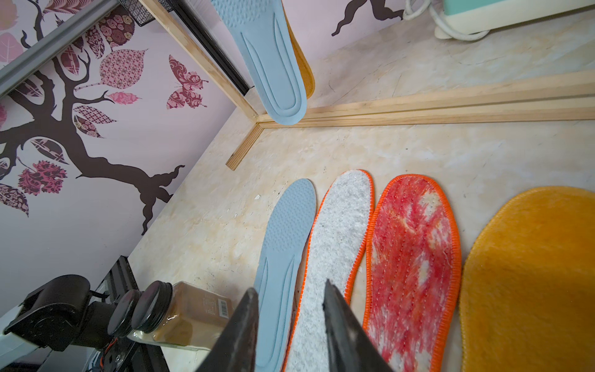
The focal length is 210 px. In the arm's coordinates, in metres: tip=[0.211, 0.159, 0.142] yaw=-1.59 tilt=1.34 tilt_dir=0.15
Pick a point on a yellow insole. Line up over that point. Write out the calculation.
Yellow insole: at (527, 287)
Where the gripper would land: (379, 351)
Gap right in the picture: about 0.107 m
Gap up in the picture: about 0.023 m
Picture right, in the arm's axes = (cos(yaw), sin(yaw)) = (cos(-1.59), sin(-1.59)) = (-0.019, -1.000)
Picture up, in the arm's axes = (-sin(yaw), cos(yaw)) = (1.000, -0.019)
Move = gap right * picture right + gap up * picture up = 0.107 * (-0.019, -1.000) + 0.023 * (1.000, -0.019) = (0.021, -0.107) m
Goal = tip + move = (0.211, 0.159) + (0.021, -0.107) = (0.232, 0.052) m
Length of the move = sqrt(0.021^2 + (-0.107)^2) = 0.109 m
Already lined up (within 0.02 m)? 0.109 >= 0.02, so no
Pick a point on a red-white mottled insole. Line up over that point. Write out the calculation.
Red-white mottled insole: at (414, 250)
Where the gripper would land: (379, 351)
Gap right in the picture: about 0.052 m
Gap up in the picture: about 0.064 m
Picture right, in the arm's axes = (cos(yaw), sin(yaw)) = (cos(-1.59), sin(-1.59)) = (-0.019, -1.000)
Picture up, in the arm's axes = (-sin(yaw), cos(yaw)) = (1.000, -0.019)
Move = gap right * picture right + gap up * picture up = 0.052 * (-0.019, -1.000) + 0.064 * (1.000, -0.019) = (0.063, -0.053) m
Goal = tip + move = (0.211, 0.159) + (0.063, -0.053) = (0.274, 0.106) m
Length of the move = sqrt(0.063^2 + (-0.053)^2) = 0.082 m
Already lined up (within 0.02 m)? 0.082 >= 0.02, so no
